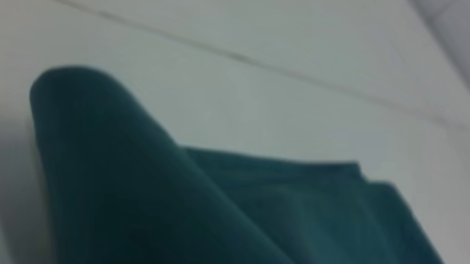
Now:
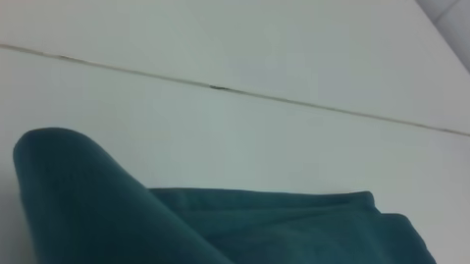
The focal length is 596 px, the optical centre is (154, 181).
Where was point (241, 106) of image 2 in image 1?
[258, 74]
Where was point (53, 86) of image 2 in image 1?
[94, 34]
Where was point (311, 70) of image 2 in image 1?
[319, 49]
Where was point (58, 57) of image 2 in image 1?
[98, 8]
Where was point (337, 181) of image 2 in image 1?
[340, 151]
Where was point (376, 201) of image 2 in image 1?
[373, 174]
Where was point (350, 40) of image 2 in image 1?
[353, 27]
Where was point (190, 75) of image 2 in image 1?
[213, 40]
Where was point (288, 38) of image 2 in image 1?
[299, 18]
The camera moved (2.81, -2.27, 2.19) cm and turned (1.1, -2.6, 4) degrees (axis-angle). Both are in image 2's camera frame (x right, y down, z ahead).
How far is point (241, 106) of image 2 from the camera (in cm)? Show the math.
Match in image 1: (258, 74)
Lens distortion: small
With the camera's turn undone = (258, 74) rotated by (-1.1, 2.6, -4) degrees = (278, 77)
Disparity in x = 278 - 241 = 37 px
Pixels from centre = 278 - 154 = 124 px
Depth = (focal length * move right - pixels from centre * move ahead) / disparity = (596 * 2.81 - 124 * 2.19) / 37 = (1674.76 - 271.56) / 37 = 1403.2 / 37 = 37.9 cm
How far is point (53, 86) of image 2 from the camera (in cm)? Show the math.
Match in image 1: (94, 34)
Lens distortion: small
With the camera's turn undone = (94, 34) rotated by (-1.1, 2.6, -4) degrees = (112, 50)
Disparity in x = 112 - 53 = 59 px
Pixels from centre = 112 - 154 = -42 px
Depth = (focal length * move right - pixels from centre * move ahead) / disparity = (596 * 2.81 - (-42) * 2.19) / 59 = (1674.76 - (-91.98)) / 59 = 1766.74 / 59 = 29.9 cm
